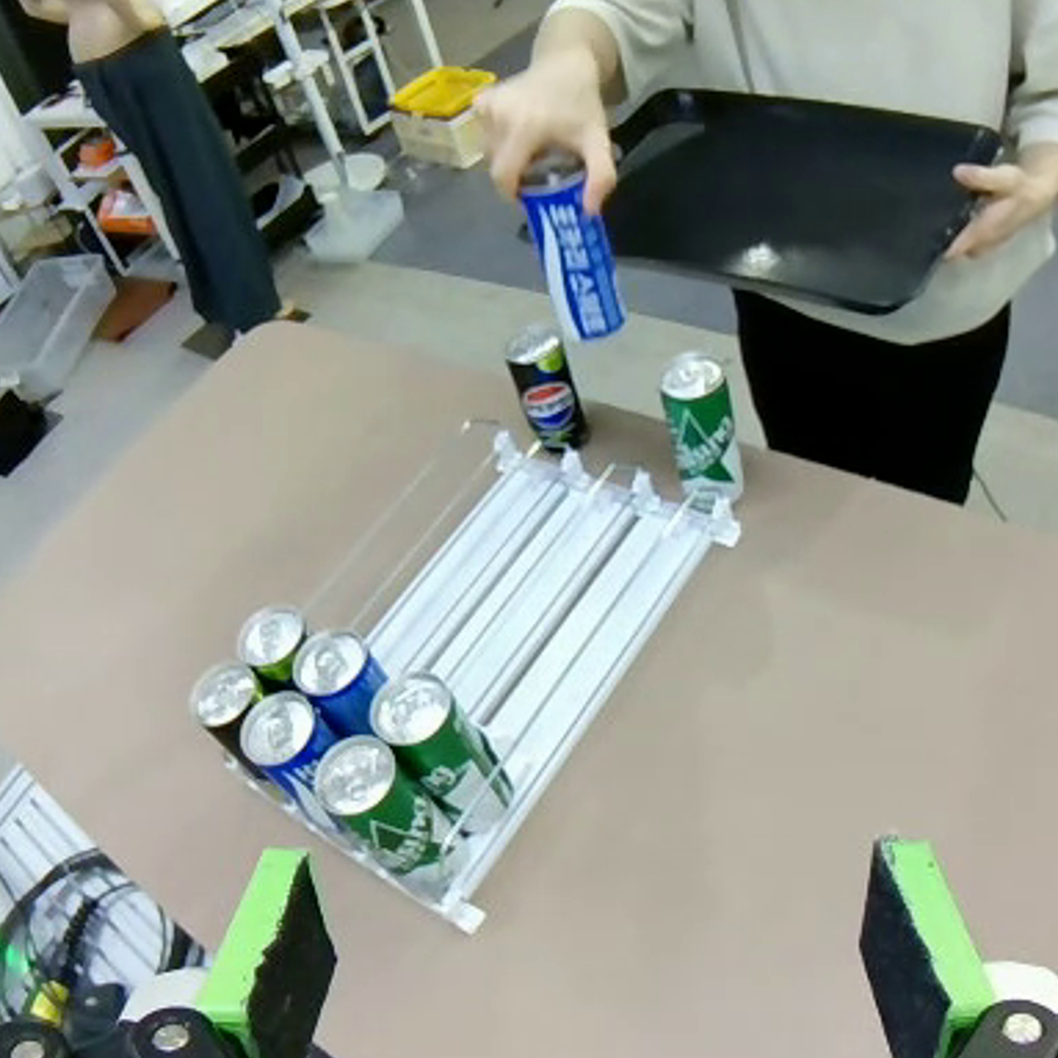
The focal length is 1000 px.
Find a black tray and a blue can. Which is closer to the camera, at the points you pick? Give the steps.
Black tray: pixel (816, 200), depth ~ 75.3 cm
Blue can: pixel (335, 675), depth ~ 61.4 cm
Comparison: 61.4 < 75.3
Closer: blue can
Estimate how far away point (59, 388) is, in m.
2.994
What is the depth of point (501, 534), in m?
0.853
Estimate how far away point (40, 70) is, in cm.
346.6
